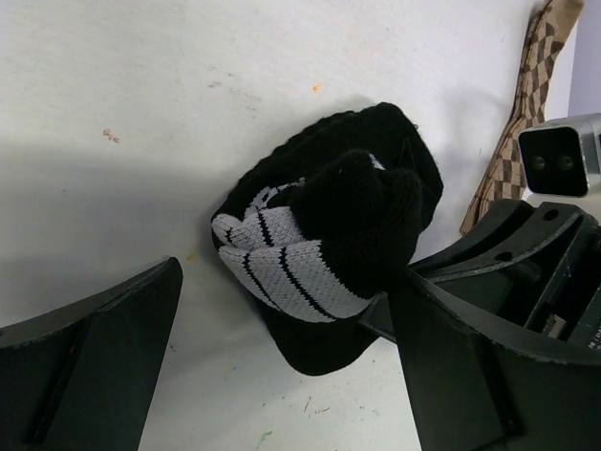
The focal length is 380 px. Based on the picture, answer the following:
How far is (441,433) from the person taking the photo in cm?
9.5

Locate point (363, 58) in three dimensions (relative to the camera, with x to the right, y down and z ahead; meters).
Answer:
(0.037, -0.098, 0.220)

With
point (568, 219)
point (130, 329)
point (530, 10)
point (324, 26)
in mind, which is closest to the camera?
point (130, 329)

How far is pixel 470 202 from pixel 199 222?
0.872 feet

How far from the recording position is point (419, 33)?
0.848 feet

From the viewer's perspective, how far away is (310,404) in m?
0.217

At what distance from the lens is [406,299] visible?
127 millimetres

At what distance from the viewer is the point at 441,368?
0.315 ft

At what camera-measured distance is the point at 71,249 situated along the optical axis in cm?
12.7

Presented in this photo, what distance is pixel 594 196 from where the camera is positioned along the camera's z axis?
0.206 metres

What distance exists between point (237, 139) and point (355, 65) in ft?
0.311

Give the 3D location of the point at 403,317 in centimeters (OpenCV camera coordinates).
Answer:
(3.6, 3.2, 13.0)

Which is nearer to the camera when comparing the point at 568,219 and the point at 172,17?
the point at 172,17

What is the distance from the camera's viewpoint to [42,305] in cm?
12.3

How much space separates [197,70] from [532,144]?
197 millimetres

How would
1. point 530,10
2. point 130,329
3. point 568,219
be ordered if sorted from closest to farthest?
point 130,329 < point 568,219 < point 530,10

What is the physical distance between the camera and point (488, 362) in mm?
73

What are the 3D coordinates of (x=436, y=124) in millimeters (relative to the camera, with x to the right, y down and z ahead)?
(103, -77, 284)

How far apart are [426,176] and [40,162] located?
0.201 meters

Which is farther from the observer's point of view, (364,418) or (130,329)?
(364,418)

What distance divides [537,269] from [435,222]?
11.7 centimetres

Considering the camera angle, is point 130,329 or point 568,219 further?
point 568,219

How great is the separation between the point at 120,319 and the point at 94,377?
0.016 meters
